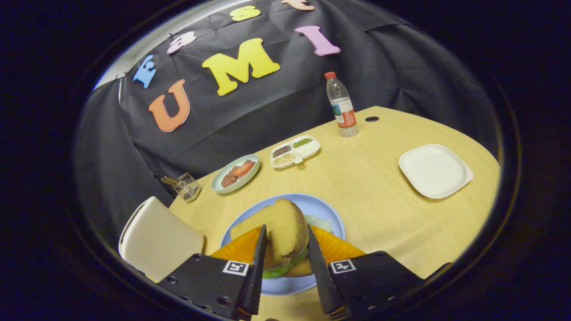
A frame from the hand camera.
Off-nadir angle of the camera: 64°
